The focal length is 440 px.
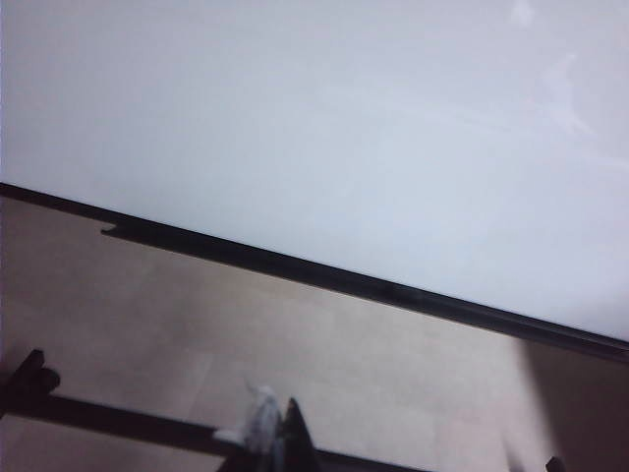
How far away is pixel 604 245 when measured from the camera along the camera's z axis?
0.455m

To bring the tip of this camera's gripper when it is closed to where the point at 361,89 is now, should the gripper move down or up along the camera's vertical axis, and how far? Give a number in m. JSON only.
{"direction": "up", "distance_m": 0.170}

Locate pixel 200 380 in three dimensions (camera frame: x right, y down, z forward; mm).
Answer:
(-314, 368, 1152)

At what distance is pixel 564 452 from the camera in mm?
1227

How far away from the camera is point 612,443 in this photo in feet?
4.240

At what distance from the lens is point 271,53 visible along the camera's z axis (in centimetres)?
39.9

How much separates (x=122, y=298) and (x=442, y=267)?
1.110m

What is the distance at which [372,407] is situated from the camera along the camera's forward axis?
1.206 m

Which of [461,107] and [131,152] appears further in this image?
[131,152]

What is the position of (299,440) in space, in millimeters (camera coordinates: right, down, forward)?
(-4, 37, 81)

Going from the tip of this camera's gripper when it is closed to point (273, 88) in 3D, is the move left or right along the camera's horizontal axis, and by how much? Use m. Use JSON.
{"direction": "left", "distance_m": 0.036}

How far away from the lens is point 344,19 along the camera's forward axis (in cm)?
37.7

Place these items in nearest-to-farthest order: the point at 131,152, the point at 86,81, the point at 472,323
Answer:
the point at 86,81 < the point at 131,152 < the point at 472,323

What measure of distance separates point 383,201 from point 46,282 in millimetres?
1218

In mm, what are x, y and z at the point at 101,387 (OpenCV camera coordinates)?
(-527, 359, 1068)

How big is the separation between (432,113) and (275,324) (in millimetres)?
1076

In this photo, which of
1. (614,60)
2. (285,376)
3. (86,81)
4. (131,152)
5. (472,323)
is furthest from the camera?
(285,376)

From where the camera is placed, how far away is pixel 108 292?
1.323m

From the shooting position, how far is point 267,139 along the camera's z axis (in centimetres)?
43.8

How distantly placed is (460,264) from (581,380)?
1320mm

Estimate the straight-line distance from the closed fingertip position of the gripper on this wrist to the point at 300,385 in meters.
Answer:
1.174

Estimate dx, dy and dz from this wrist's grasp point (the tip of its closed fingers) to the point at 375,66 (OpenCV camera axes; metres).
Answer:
(0.056, -0.187, 0.297)

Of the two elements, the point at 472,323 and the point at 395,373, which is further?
the point at 395,373

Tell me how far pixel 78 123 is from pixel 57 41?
3.00 inches

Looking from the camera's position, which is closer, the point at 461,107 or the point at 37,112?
the point at 461,107

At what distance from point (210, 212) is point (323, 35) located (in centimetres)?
21.6

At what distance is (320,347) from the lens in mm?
1342
